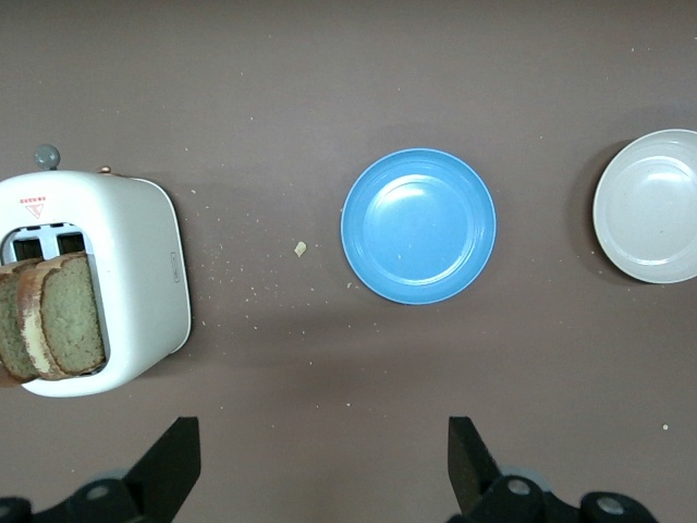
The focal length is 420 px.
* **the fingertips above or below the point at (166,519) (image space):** above
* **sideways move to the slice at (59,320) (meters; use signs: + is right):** -0.24
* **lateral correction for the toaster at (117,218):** left
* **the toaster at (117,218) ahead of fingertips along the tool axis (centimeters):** 26
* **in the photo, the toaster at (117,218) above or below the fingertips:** above
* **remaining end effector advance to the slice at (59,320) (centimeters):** 20
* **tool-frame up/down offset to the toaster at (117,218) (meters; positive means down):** -0.09
